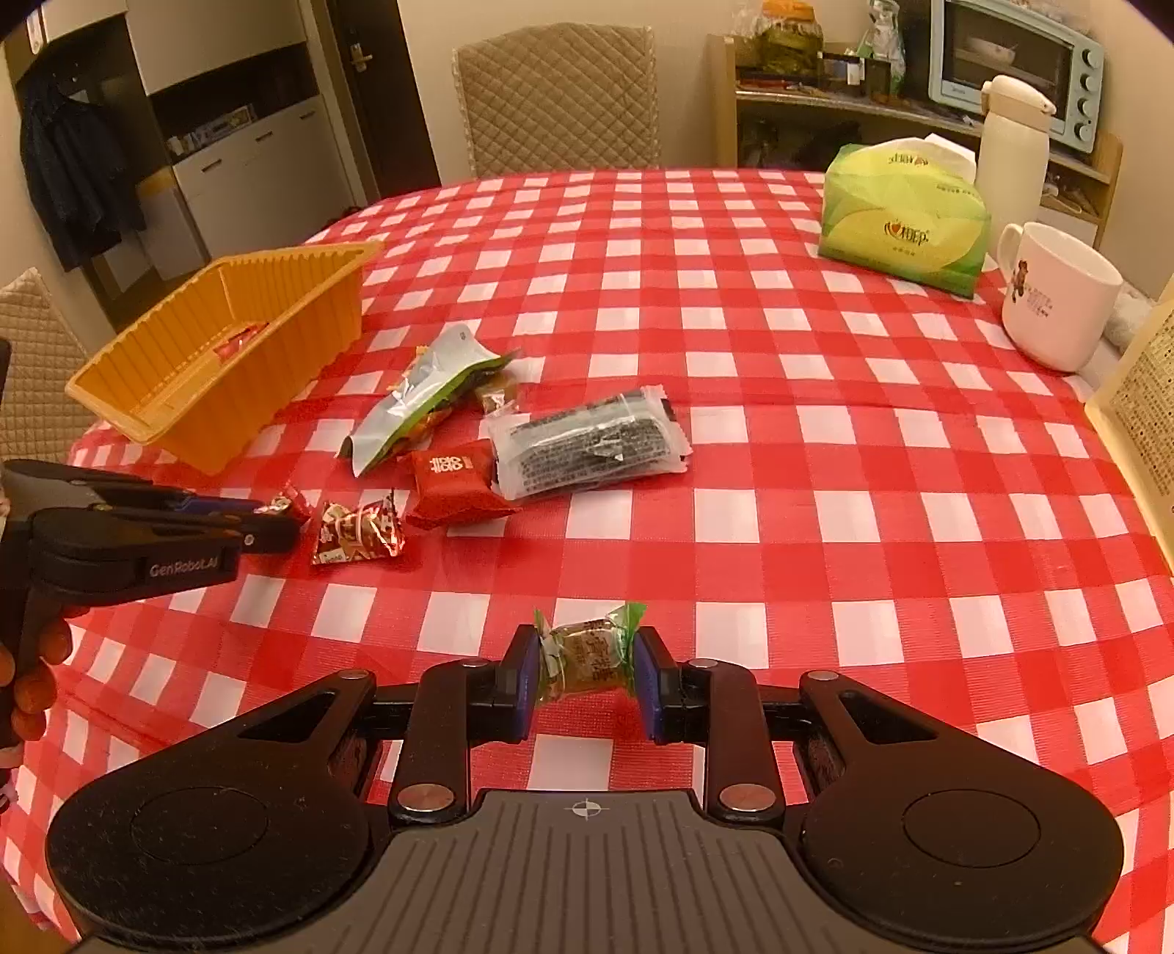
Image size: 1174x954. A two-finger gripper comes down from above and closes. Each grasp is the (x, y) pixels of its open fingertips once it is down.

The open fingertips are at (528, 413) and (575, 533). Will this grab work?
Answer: Yes

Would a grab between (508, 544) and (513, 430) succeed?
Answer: Yes

